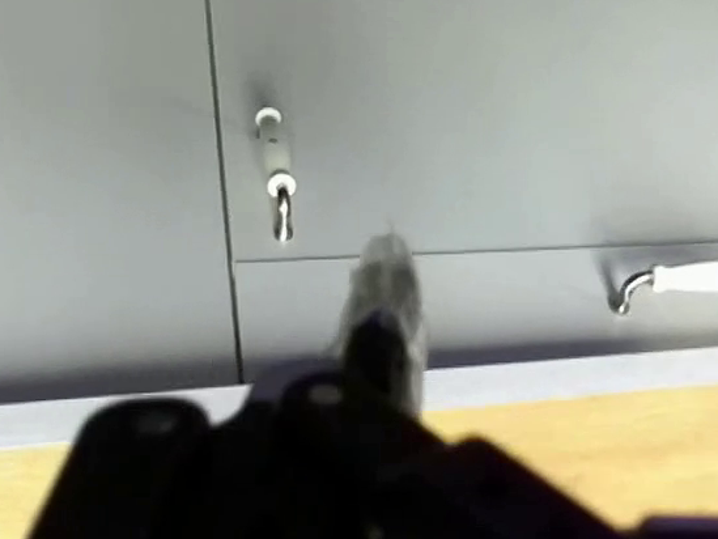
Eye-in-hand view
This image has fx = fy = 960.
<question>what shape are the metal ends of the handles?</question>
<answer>curved, like a hook</answer>
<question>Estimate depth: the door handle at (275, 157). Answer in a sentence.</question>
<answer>I'd estimate 60.3 cm.</answer>
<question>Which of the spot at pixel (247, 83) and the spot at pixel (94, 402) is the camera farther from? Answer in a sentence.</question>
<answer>The spot at pixel (247, 83) is more distant.</answer>
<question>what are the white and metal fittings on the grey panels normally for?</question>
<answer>They are handles for pulling the doors or drawers open.</answer>
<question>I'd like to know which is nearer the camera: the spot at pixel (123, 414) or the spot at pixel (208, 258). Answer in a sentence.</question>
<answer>The spot at pixel (123, 414) is nearer the lens.</answer>
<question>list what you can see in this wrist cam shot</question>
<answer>Grey cabinet fronts with two white and metal handles, a yellowish wood-look surface, and the dark gripper with a blurry pale tip.</answer>
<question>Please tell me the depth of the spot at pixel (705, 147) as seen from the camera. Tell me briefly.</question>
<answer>64.1 cm.</answer>
